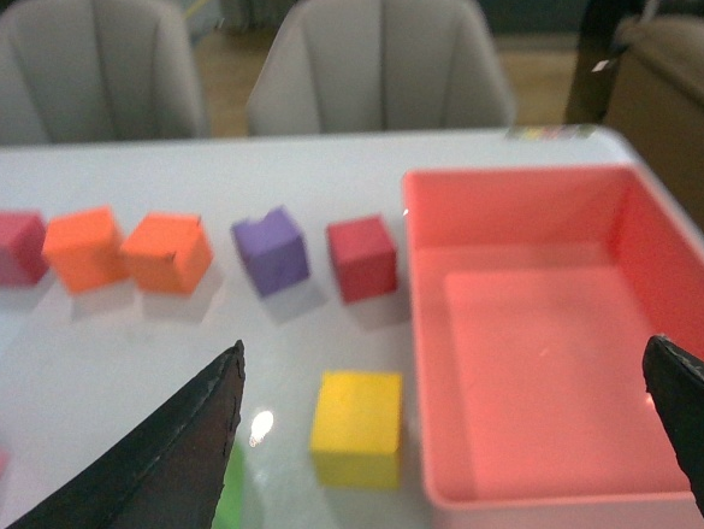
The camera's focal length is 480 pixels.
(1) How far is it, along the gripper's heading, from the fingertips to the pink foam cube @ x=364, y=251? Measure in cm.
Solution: 32.8 centimetres ahead.
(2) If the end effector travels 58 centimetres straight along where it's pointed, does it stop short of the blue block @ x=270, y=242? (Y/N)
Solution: N
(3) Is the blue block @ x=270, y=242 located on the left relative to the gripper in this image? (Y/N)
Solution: Y
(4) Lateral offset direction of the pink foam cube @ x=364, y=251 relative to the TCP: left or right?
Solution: From what I can see, left.
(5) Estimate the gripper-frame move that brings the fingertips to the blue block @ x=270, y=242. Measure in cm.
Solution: Using the gripper's own axes, the move from the fingertips to the blue block @ x=270, y=242 is 12.4 centimetres left, 16.9 centimetres down and 34.2 centimetres forward.
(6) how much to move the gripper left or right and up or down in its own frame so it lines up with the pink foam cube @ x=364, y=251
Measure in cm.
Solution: Move the gripper 2.9 centimetres left and 17.0 centimetres down.
